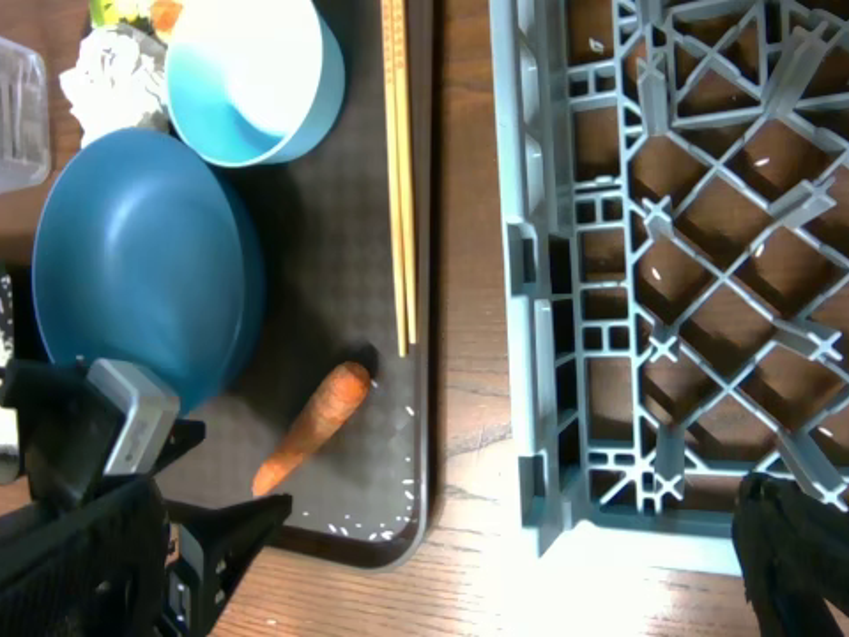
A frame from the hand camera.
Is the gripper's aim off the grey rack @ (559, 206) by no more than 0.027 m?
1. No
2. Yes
1
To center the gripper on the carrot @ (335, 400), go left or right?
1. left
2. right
1
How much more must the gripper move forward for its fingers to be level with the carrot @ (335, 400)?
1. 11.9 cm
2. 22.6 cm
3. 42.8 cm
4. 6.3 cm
2
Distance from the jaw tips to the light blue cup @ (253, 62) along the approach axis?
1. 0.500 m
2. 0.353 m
2
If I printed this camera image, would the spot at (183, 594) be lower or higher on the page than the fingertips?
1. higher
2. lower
2
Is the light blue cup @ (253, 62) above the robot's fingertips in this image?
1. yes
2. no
1
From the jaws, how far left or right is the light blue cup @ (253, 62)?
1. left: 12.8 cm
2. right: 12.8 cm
1
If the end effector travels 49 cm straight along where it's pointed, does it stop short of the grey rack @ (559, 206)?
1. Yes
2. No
2
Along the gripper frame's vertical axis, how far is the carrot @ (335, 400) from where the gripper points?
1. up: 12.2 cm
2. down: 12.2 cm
2
